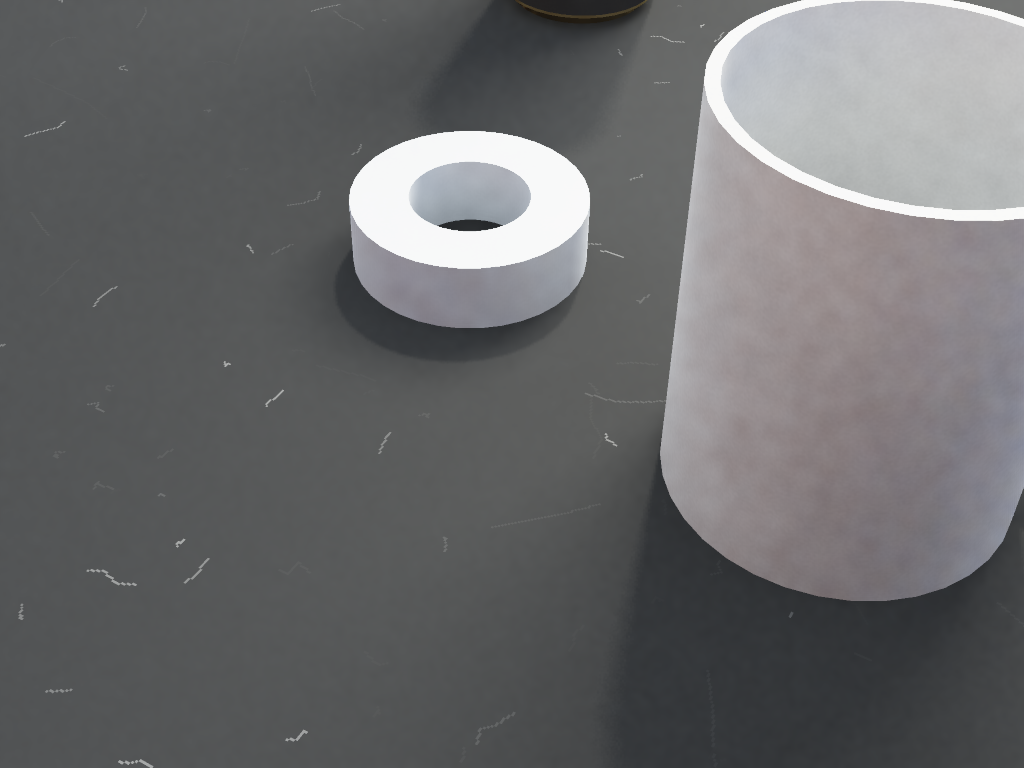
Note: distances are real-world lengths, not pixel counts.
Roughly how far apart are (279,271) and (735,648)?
0.162 meters

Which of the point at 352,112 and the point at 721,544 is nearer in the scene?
the point at 721,544

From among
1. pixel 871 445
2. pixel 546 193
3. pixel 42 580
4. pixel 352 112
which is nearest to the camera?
pixel 871 445

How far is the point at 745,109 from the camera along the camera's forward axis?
0.289 meters

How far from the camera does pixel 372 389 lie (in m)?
0.339

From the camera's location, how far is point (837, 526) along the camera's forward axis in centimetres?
27.9

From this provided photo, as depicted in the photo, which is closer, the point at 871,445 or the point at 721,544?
the point at 871,445

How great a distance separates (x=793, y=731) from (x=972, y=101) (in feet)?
0.441

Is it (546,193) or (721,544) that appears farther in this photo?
(546,193)

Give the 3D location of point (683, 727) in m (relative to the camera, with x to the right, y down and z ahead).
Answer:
(0.033, 0.066, 0.269)

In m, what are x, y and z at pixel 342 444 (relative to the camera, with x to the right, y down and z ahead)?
(-0.039, 0.014, 0.325)

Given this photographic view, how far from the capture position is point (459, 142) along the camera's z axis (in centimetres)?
38.6

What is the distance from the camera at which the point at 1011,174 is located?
0.969 ft

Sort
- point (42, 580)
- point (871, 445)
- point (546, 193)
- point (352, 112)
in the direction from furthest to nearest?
point (352, 112) > point (546, 193) > point (42, 580) > point (871, 445)

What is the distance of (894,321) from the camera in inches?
9.60

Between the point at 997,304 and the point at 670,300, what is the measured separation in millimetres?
132

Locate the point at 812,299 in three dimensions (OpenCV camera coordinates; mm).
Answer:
(53, -15, 248)

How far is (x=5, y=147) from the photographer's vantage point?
41.6 cm

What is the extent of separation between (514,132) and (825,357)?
19.4 centimetres

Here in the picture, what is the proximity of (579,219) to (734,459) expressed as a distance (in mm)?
100

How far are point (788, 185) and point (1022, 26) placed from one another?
0.252 feet

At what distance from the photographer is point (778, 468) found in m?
0.276

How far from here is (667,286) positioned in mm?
371
